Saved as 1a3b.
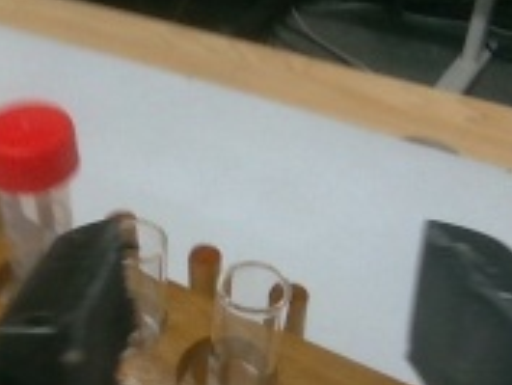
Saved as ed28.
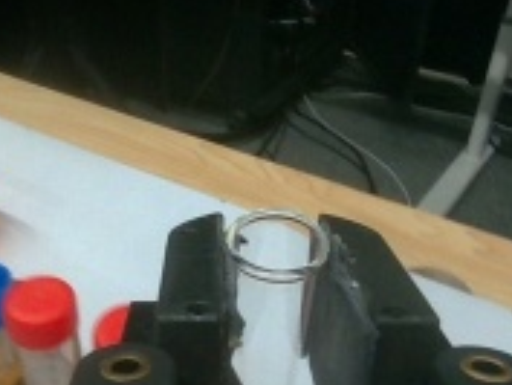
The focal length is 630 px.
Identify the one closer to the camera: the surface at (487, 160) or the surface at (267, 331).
The surface at (267, 331).
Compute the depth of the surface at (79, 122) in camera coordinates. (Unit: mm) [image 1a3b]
Approximately 373 millimeters.
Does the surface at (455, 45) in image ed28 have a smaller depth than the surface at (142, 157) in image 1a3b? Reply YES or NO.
NO.
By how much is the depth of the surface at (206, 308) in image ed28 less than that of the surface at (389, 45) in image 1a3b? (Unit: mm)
1755 millimeters.
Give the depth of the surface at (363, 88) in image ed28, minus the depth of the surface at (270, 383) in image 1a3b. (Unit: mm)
2016 millimeters.
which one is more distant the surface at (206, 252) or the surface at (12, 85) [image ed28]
The surface at (12, 85).
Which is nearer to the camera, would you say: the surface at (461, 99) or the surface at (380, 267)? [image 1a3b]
The surface at (380, 267).
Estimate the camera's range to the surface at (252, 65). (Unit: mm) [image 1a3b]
Approximately 470 millimeters.
